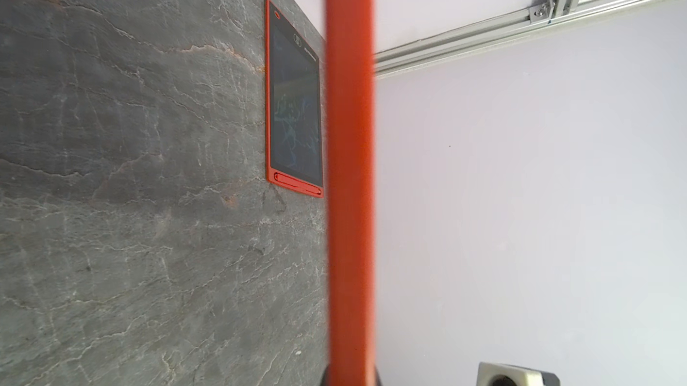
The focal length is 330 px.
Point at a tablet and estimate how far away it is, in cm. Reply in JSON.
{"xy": [293, 68], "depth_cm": 46.3}
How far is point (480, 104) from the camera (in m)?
0.609
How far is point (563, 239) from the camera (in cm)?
53.8
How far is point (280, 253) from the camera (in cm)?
39.2
